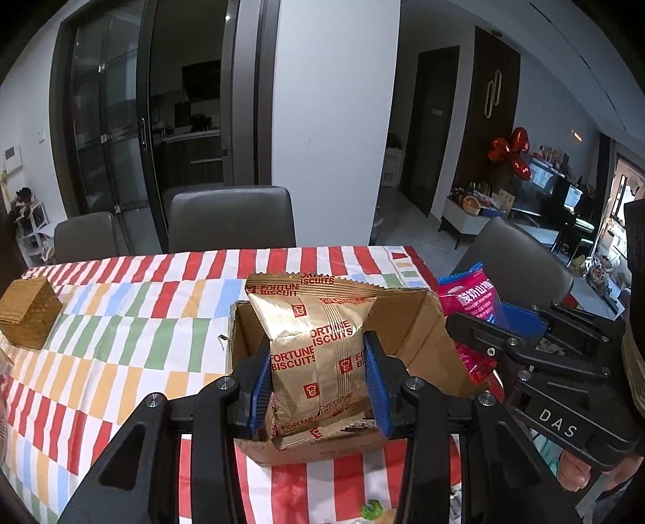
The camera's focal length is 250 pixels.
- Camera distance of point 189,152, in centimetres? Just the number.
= 264.9
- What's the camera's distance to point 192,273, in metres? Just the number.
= 0.498
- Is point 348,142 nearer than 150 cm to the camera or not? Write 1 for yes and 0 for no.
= 1
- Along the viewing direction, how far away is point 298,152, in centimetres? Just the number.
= 113.5
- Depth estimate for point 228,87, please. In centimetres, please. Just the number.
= 104.0
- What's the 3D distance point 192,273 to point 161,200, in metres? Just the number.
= 1.157
